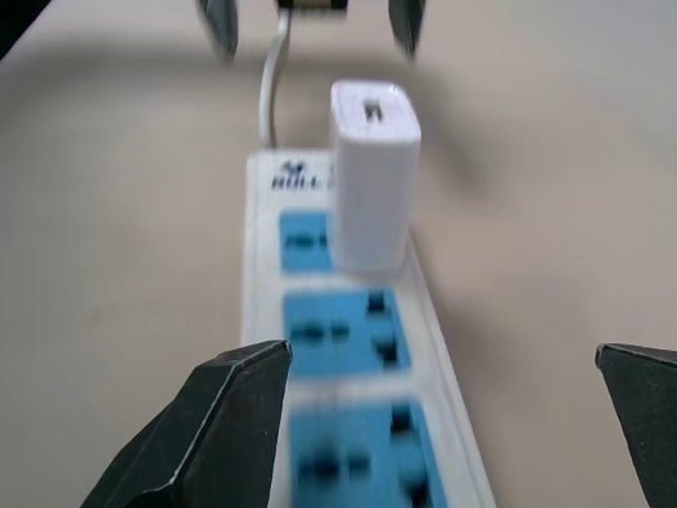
Q1. I'm wondering whether the white charger at pixel (375,127) is less wide than 9.9 millimetres.
A1. No

Q2. what length is the white charger at pixel (375,127)
A2. About 62 millimetres

